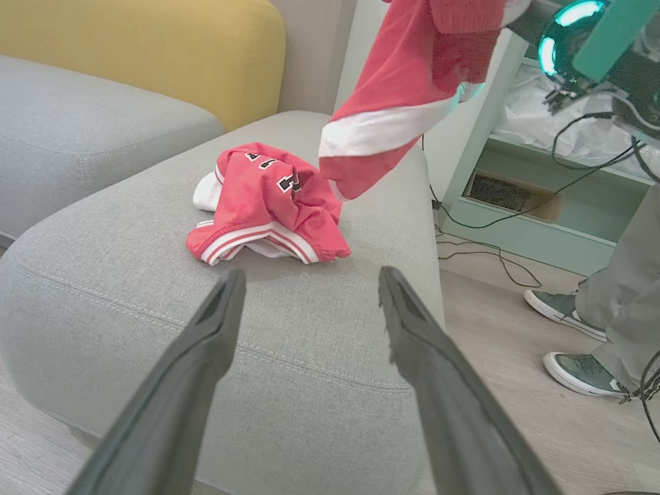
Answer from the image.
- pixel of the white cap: not visible
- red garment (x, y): (392, 103)
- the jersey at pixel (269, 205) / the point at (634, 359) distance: 0.91 m
